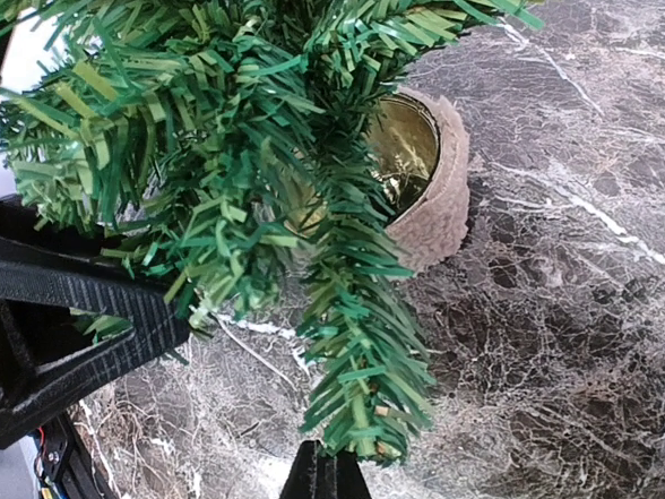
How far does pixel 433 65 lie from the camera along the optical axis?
28.8 cm

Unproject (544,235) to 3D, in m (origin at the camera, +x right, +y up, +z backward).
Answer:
(0.118, 0.008, -0.193)

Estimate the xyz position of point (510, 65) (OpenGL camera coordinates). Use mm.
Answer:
(136, 141, -252)

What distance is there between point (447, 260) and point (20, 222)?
0.670ft

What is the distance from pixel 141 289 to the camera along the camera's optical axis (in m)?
0.092

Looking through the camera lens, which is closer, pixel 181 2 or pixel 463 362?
pixel 181 2

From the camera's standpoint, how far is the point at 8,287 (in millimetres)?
73

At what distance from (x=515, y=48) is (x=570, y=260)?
18.3 cm

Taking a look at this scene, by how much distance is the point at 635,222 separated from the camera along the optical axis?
0.169 m

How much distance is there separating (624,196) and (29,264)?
0.868ft

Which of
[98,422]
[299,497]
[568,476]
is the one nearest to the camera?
[299,497]

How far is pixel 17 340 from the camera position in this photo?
0.285 feet

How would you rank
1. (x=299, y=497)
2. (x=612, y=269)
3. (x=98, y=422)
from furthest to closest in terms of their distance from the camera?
(x=98, y=422)
(x=612, y=269)
(x=299, y=497)

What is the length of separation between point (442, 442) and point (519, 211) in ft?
0.442

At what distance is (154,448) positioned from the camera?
0.257 m

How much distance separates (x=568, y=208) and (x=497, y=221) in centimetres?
4.4

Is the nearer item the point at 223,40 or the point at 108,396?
the point at 223,40

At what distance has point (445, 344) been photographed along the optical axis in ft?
0.644

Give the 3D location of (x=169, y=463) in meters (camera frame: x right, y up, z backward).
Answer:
(-0.123, -0.161, -0.244)

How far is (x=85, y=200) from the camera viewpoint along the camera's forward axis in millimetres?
75

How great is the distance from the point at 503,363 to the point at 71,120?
20.0 centimetres

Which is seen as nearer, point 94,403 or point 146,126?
point 146,126

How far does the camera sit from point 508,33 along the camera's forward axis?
0.874ft
